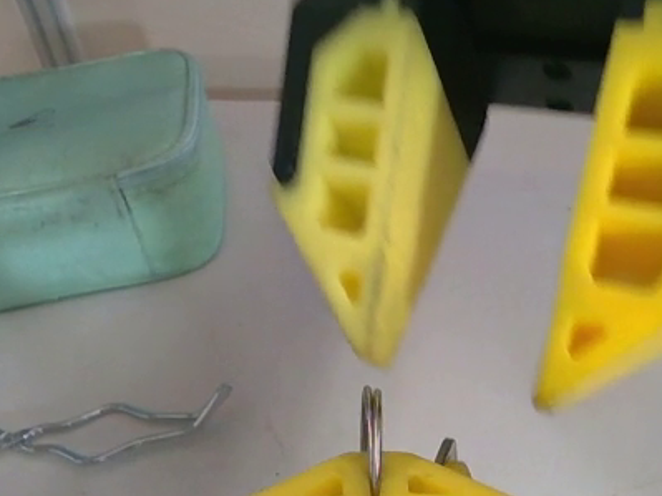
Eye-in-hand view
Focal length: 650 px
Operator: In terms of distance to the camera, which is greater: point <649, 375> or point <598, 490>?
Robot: point <649, 375>
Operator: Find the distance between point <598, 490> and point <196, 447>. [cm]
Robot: approx. 20.1 cm
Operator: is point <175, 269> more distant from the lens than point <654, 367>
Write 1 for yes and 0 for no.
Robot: 1
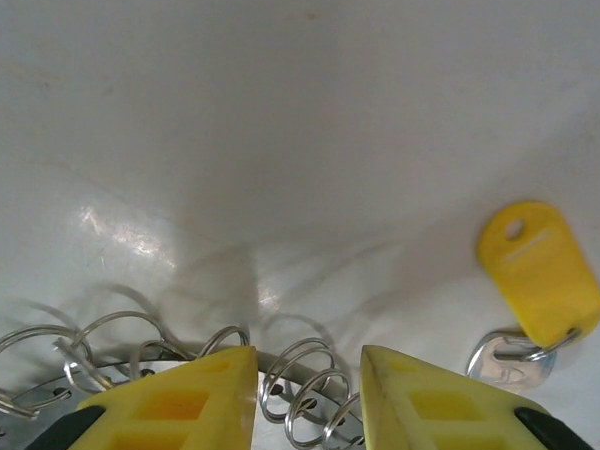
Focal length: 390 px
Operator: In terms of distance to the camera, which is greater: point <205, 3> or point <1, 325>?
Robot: point <1, 325>
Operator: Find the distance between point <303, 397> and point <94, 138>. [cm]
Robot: approx. 8.5 cm
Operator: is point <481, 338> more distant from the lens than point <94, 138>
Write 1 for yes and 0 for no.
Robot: 1
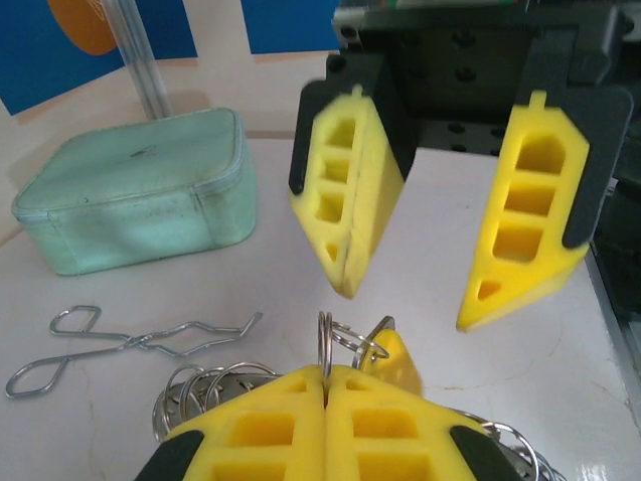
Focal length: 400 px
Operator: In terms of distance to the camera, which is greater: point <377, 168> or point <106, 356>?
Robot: point <106, 356>
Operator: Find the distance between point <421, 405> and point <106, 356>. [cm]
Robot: approx. 36.8 cm
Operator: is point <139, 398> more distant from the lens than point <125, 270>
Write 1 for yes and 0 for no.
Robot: 0
